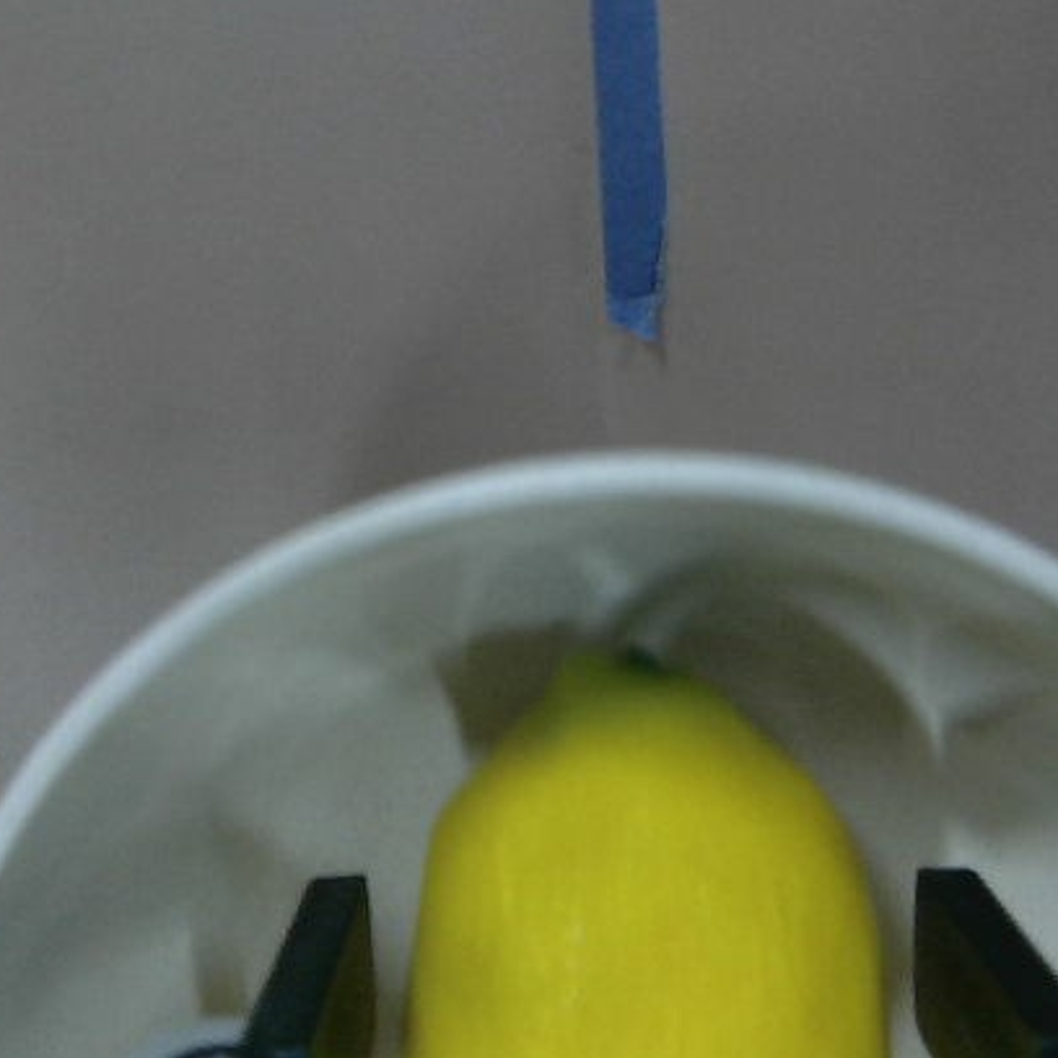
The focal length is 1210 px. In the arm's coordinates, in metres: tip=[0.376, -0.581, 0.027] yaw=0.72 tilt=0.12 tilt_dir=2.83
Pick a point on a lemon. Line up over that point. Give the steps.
Lemon: at (636, 882)
Where the gripper would land: (638, 924)
Offset right in the image ~ 0.000 m
Offset up in the image ~ 0.015 m
Image right, in the arm's axes = (cos(yaw), sin(yaw)) = (cos(0.72), sin(0.72)) = (0.752, 0.659)
Image up, in the arm's axes = (-sin(yaw), cos(yaw)) = (-0.659, 0.752)
Move = offset right * image right + offset up * image up = 0.000 * (0.752, 0.659) + 0.015 * (-0.659, 0.752) = (-0.010, 0.011) m
Target = tip + move = (0.376, -0.581) + (-0.010, 0.011) = (0.366, -0.570) m
Distance to move = sqrt((-0.010)**2 + 0.011**2) = 0.015 m
Lined up before moving (within 0.02 m)? 0.015 < 0.02, so yes
